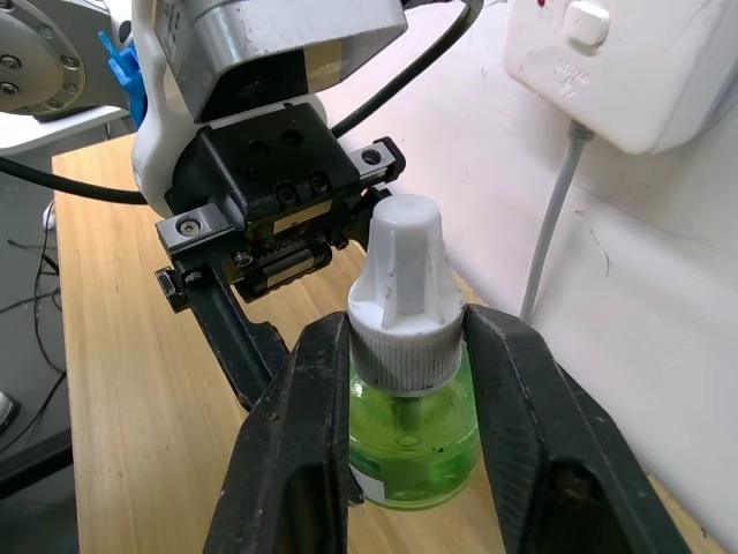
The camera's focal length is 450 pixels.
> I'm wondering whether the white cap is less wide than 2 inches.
Yes.
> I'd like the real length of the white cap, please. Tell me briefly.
Around 1.6 inches long.
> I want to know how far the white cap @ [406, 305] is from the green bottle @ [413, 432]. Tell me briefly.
roughly 1.2 inches
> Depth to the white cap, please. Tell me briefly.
3.6 inches.
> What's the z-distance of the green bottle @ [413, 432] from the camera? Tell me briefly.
The camera is 3.9 inches from the green bottle @ [413, 432].
